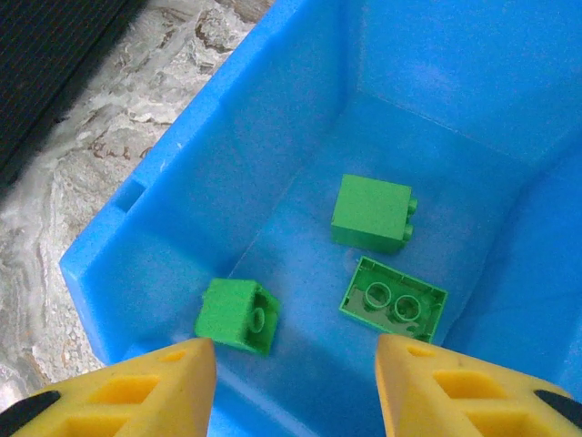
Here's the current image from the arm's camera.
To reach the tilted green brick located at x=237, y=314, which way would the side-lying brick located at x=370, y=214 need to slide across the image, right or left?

left

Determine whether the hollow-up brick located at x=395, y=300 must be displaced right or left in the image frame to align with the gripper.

left

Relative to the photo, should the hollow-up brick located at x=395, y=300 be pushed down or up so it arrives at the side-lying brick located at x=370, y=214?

up

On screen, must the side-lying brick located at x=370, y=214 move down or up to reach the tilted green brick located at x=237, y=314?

down

